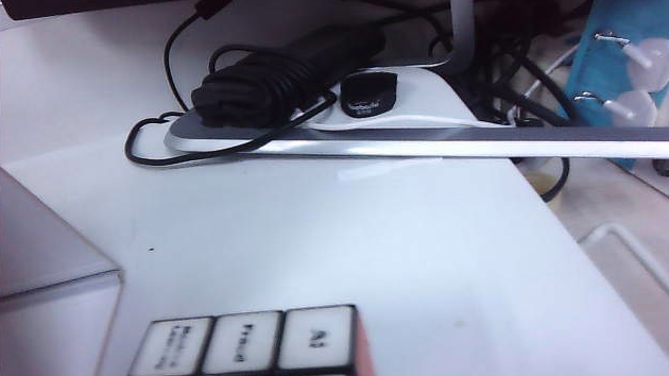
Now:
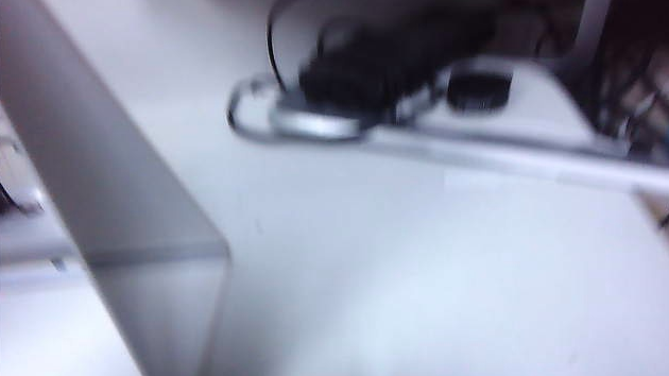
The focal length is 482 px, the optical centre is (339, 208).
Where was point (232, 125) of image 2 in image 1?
[130, 158]
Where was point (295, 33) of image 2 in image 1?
[199, 67]
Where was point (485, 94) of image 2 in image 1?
[375, 95]
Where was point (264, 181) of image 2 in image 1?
[161, 205]
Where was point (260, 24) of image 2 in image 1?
[158, 61]
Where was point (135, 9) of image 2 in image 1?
[31, 61]
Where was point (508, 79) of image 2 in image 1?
[392, 78]
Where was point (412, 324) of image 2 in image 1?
hidden
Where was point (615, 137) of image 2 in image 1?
[502, 122]
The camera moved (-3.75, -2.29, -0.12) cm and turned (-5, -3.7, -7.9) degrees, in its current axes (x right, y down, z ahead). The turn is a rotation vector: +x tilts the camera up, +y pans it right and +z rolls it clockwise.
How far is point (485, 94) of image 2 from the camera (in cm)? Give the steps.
Match in image 1: (375, 95)
Lens distortion: small
With the camera's turn undone = (375, 95) rotated by (5, 3.7, 7.9) degrees = (426, 57)
Shift in x = 426 - 485 = -59 px
Pixels from centre = 426 - 339 = 87 px
Depth = (focal length · move right - pixels from centre · move ahead) / shift = (482 · (-3.75) - 87 · (-0.12)) / (-59) = (-1807.5 - (-10.44)) / (-59) = -1797.06 / (-59) = 30.5 cm
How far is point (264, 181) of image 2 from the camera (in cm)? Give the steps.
Match in image 1: (161, 205)
Lens distortion: small
With the camera's turn undone = (161, 205) rotated by (5, 3.7, 7.9) degrees = (199, 141)
Shift in x = 199 - 264 = -65 px
Pixels from centre = 199 - 339 = -140 px
Depth = (focal length · move right - pixels from centre · move ahead) / shift = (482 · (-3.75) - (-140) · (-0.12)) / (-65) = (-1807.5 - 16.8) / (-65) = -1824.3 / (-65) = 28.1 cm
